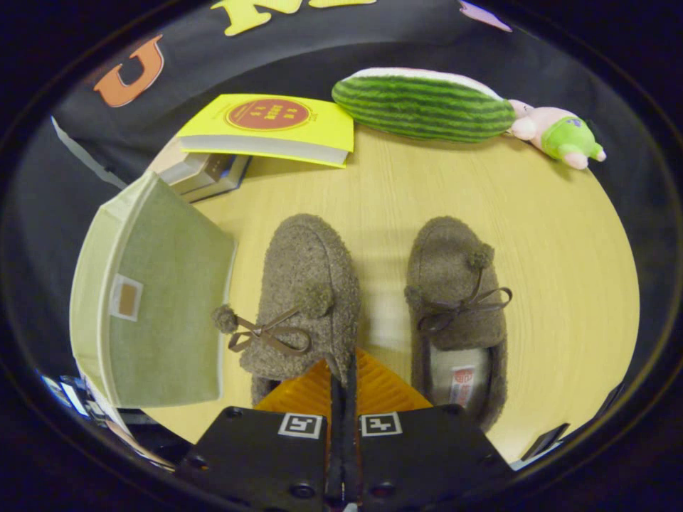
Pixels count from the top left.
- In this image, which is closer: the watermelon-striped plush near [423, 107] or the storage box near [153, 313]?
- The storage box
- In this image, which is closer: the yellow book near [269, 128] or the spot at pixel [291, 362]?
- The spot at pixel [291, 362]
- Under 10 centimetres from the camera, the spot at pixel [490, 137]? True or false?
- False
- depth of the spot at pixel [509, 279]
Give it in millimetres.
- 206 millimetres
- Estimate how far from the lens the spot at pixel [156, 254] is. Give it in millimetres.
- 164 millimetres
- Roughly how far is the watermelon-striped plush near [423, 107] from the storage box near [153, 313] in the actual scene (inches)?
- 16.4 inches
